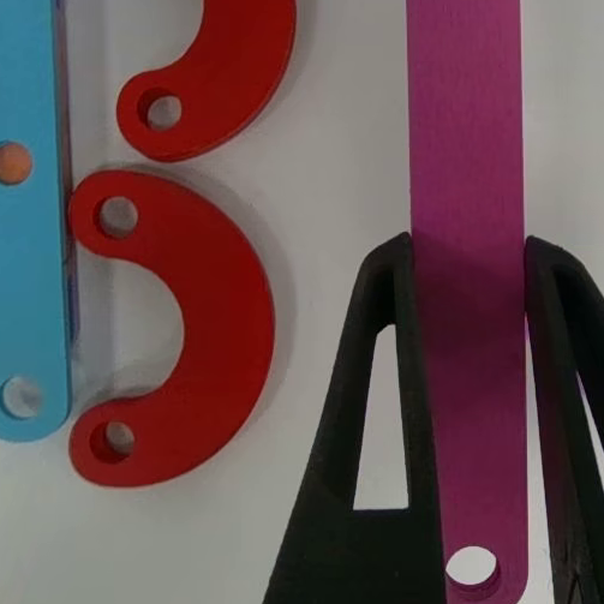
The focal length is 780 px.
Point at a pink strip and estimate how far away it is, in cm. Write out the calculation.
Position in the image: (450, 267)
Edge pixels: (414, 246), (522, 243)
Size in the image = √((522 − 414)² + (246 − 243)²) = 108 px
True size ≈ 1.7 cm
Distance = focal length × true size / size in the image = 780 × 1.7 / 108 = 12.3 cm
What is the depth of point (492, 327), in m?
0.123
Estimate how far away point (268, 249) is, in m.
0.181
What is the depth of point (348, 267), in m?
0.183
